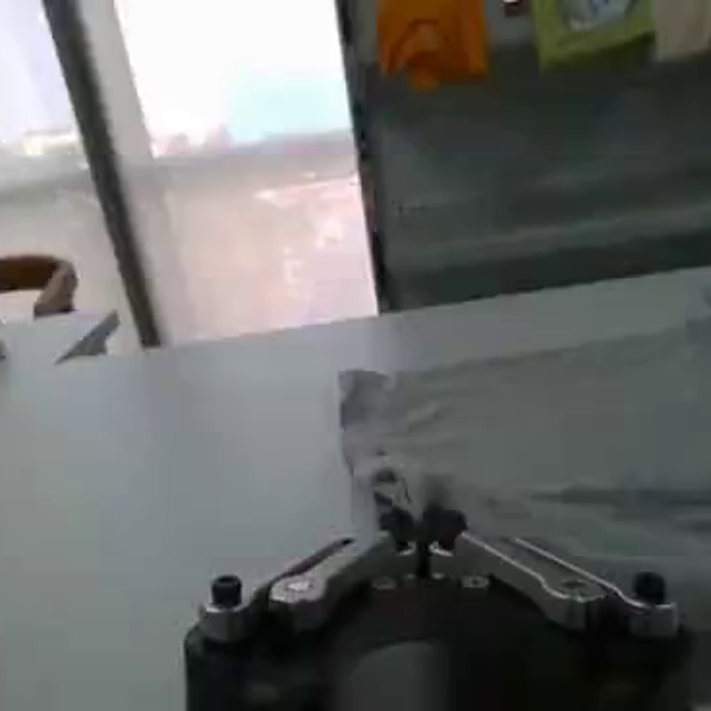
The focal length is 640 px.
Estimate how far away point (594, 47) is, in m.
1.052
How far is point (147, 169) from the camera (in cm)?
172.1
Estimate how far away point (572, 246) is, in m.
1.183
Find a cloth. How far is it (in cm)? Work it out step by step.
Pixel: (451, 60)
Opposite edges: (379, 45), (485, 45)
Span in pixels = 485 - 379 = 106 px
Real span ~ 17.7 cm
Distance from the camera = focal length * real span / span in pixels = 640 * 17.7 / 106 = 106.9 cm
